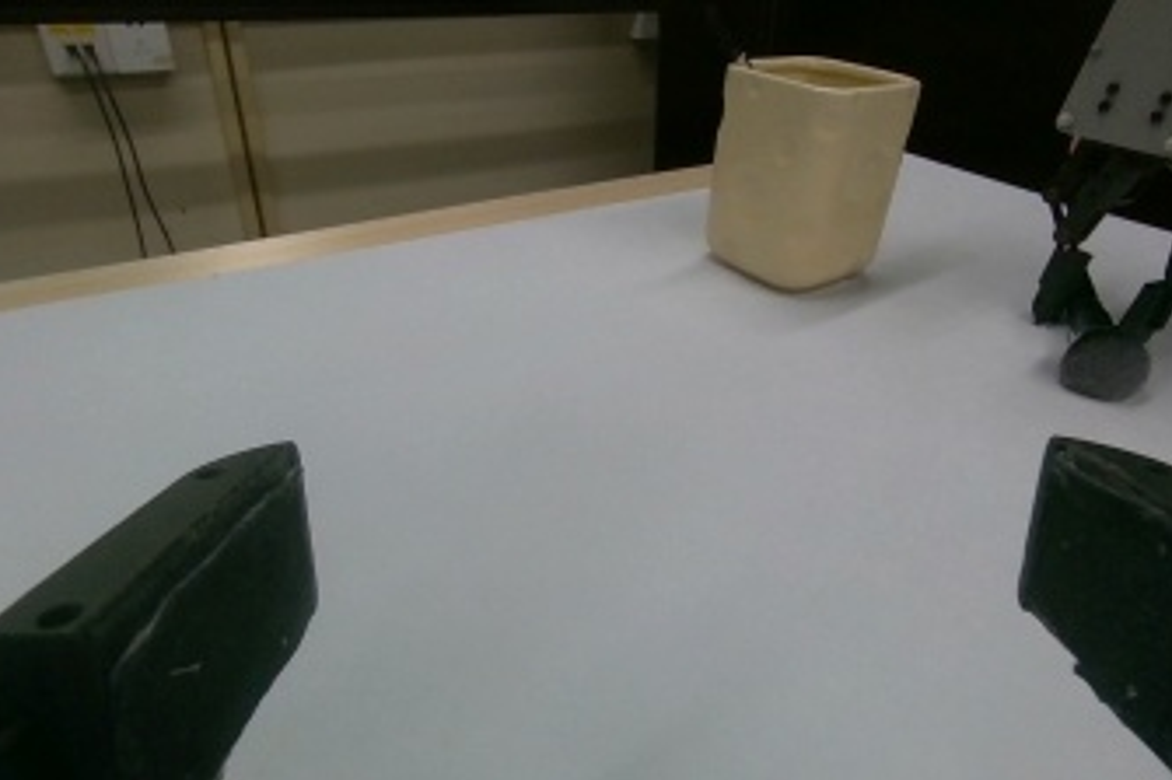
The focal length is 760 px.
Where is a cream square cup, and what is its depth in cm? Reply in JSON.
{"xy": [820, 113], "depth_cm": 36.7}
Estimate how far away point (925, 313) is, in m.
0.415
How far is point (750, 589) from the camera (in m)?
0.239
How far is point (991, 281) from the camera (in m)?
0.457
